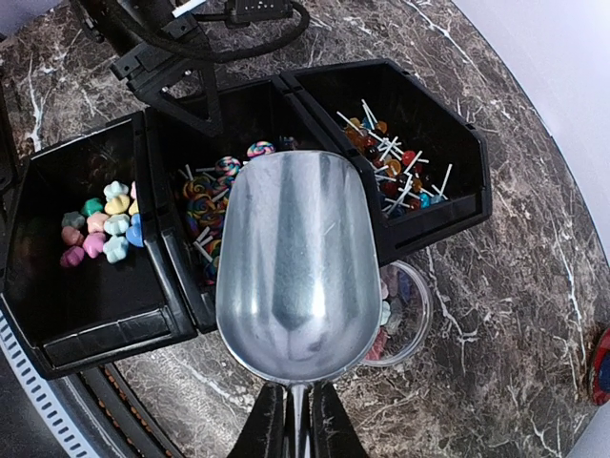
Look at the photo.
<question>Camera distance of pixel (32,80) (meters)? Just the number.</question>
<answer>0.300</answer>
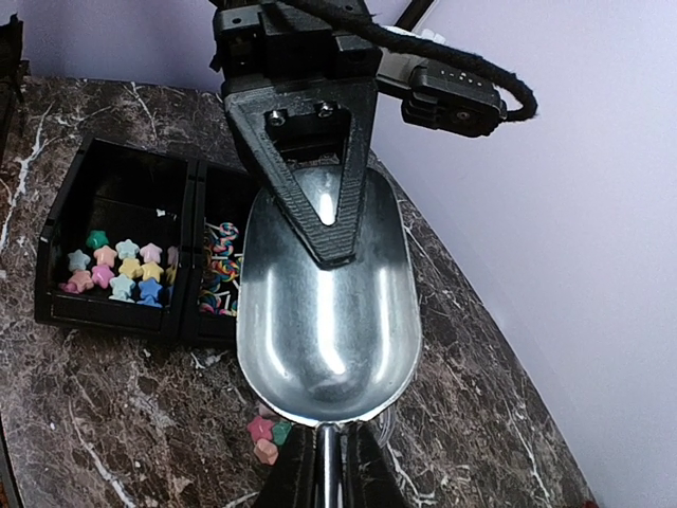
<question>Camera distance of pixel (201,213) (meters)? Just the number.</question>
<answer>0.302</answer>
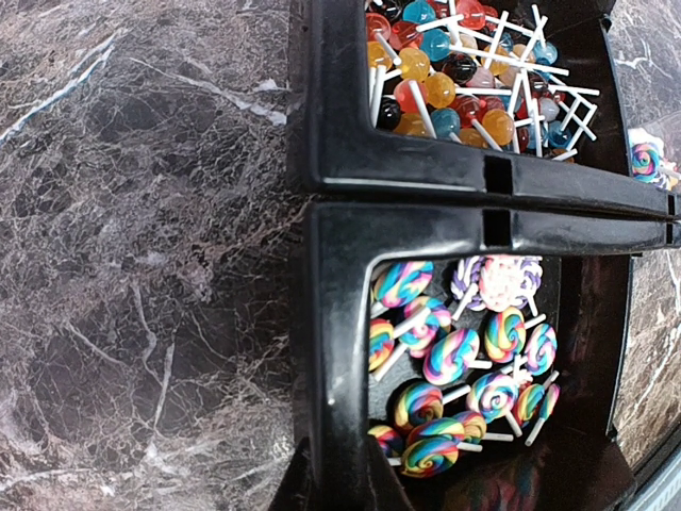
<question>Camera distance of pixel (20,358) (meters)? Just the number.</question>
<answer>0.141</answer>
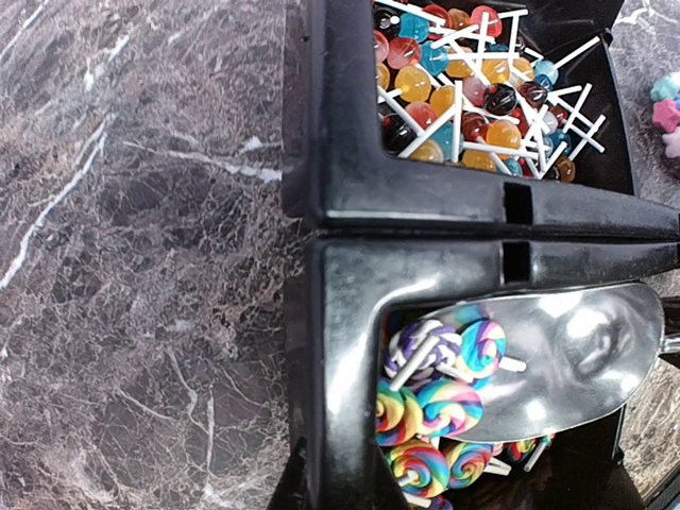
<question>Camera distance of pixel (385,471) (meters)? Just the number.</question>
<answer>0.066</answer>
